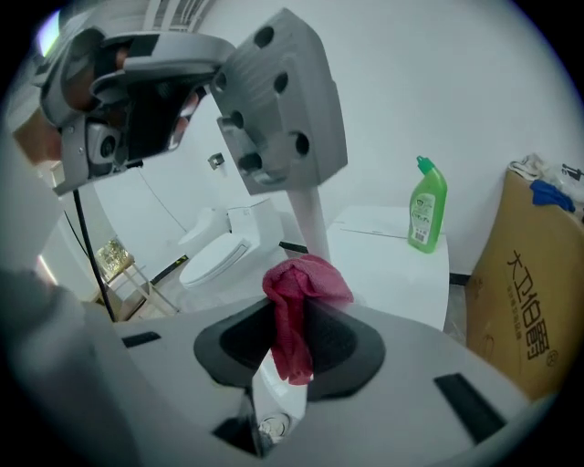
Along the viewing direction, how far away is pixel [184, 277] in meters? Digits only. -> 0.603
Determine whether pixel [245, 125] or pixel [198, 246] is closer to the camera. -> pixel [245, 125]
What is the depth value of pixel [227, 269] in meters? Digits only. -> 0.650
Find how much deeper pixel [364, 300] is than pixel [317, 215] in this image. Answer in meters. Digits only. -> 0.168
